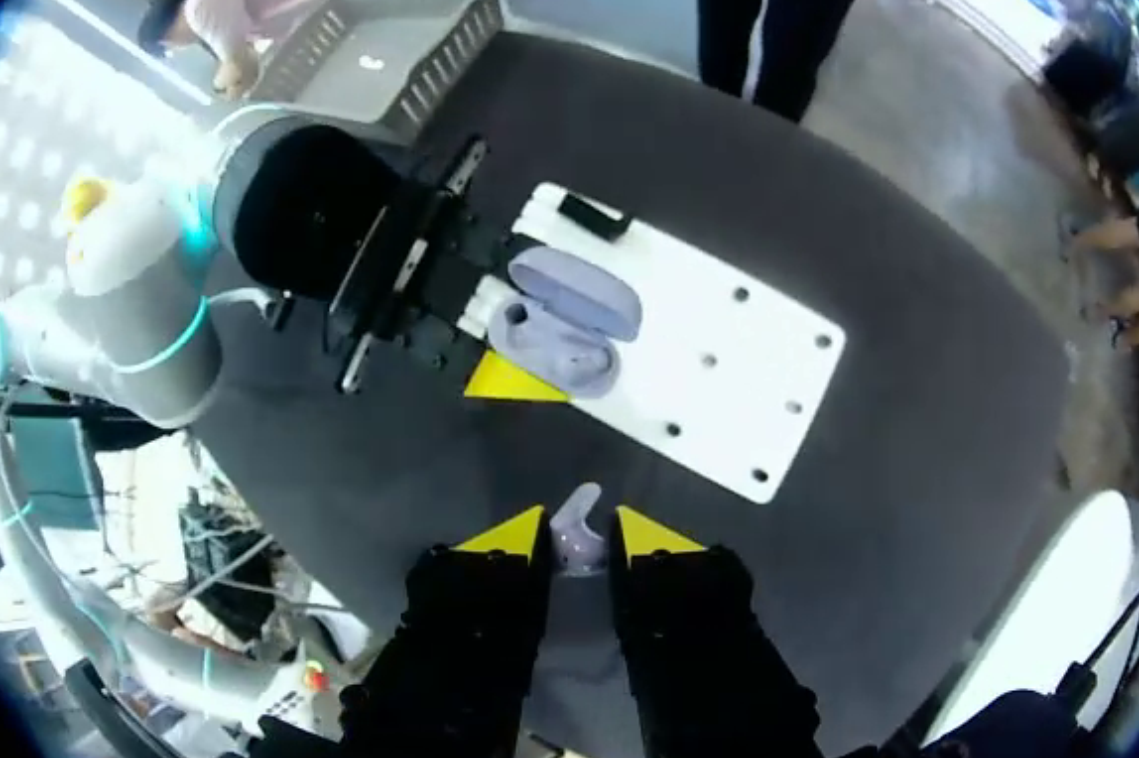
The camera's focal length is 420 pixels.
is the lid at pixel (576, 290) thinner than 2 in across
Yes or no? Yes.
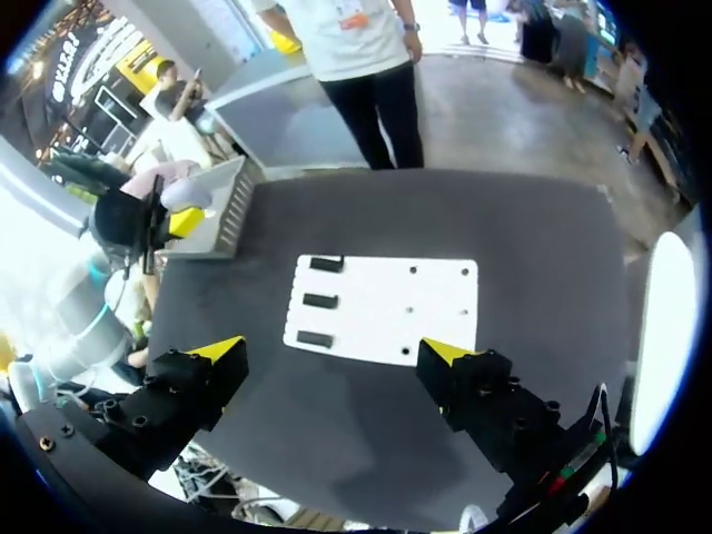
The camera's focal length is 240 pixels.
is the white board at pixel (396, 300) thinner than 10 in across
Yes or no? Yes.
